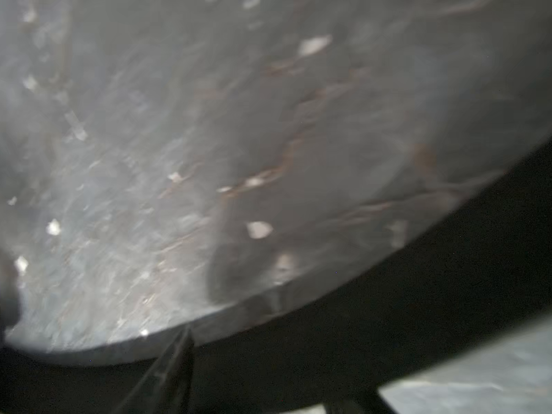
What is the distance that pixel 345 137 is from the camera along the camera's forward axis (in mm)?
69

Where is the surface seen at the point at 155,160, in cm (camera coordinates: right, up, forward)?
(-4.7, 1.6, 8.6)

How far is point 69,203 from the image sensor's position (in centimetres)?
10.5

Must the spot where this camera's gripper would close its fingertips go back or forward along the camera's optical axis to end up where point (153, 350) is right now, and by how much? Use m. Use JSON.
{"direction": "forward", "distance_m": 0.035}

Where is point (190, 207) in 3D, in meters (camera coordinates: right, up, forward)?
(-0.034, 0.000, 0.090)

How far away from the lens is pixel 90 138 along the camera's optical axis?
0.293 ft

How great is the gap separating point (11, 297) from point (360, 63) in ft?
0.801

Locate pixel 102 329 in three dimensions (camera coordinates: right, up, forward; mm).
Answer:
(-106, -70, 136)

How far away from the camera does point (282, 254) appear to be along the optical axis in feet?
0.289

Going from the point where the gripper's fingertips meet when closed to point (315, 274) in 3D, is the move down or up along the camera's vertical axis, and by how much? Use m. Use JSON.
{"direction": "up", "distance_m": 0.027}

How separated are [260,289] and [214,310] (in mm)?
28

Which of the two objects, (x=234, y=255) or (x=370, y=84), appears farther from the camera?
(x=234, y=255)

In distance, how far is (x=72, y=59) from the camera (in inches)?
3.11

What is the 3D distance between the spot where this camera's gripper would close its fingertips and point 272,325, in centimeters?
0.7

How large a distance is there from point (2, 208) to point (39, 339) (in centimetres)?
10.5

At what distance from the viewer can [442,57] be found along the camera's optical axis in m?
0.059

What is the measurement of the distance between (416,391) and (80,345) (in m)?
0.197

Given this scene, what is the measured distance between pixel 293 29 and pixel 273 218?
0.053 metres

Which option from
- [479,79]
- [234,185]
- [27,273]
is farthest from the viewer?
[27,273]

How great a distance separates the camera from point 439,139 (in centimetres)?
6.5

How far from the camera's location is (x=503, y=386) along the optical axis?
0.086 metres

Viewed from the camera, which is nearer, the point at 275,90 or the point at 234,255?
the point at 275,90

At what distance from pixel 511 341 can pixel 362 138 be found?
7.8 cm

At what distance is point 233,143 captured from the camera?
0.077m

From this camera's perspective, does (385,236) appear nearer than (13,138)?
Yes

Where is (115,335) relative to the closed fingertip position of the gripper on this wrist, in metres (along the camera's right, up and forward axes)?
(-0.092, -0.022, 0.039)

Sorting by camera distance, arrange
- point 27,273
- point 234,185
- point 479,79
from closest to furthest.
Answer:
point 479,79 → point 234,185 → point 27,273
